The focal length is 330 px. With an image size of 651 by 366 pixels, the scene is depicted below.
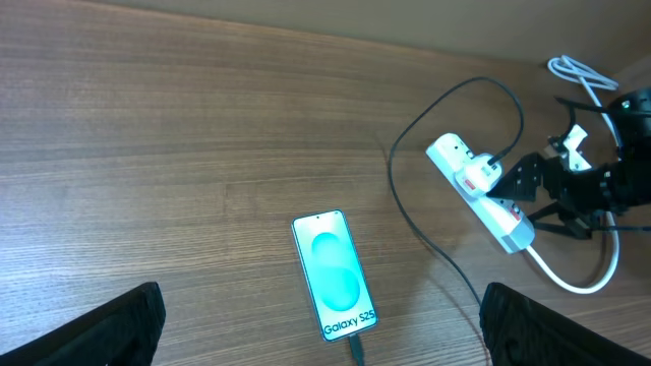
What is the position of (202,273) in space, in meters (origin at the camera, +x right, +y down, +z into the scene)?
(-0.134, 0.098, 0.358)

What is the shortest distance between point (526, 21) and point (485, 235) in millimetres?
436

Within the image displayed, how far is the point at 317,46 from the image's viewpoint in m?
0.559

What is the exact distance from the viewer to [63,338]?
0.062 m

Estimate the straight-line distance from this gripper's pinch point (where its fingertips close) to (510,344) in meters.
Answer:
0.050

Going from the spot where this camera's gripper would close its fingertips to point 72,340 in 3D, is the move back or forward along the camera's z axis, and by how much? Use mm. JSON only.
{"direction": "back", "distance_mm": 33}

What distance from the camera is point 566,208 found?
16.77 inches

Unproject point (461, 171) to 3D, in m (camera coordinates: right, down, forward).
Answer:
(0.199, -0.019, 0.484)

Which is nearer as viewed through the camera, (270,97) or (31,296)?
(31,296)

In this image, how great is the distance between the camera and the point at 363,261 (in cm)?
42.1

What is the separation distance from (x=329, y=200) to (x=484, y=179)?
0.743ft

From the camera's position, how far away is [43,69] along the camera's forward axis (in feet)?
1.309

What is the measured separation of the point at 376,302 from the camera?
0.405 meters

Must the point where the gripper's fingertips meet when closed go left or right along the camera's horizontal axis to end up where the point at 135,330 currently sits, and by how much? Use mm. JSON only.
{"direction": "left", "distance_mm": 46}

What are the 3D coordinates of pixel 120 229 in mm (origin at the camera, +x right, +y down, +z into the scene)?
(-221, 49, 352)

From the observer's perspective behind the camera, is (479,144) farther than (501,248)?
Yes

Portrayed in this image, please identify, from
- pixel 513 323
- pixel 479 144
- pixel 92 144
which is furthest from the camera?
pixel 479 144

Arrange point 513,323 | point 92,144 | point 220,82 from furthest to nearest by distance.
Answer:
point 220,82
point 92,144
point 513,323

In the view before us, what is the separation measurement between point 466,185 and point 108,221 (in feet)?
1.508

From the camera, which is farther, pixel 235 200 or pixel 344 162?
pixel 344 162

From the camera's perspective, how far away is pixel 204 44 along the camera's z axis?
489 mm

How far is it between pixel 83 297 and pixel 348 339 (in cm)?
27.6

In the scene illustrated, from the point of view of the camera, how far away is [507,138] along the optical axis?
2.005 feet

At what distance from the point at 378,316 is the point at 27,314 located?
353mm

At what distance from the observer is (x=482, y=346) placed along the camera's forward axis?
42.3 cm

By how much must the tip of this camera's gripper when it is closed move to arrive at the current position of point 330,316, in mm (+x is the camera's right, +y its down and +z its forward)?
(5, 117, 279)

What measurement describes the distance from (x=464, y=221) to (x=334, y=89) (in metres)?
0.288
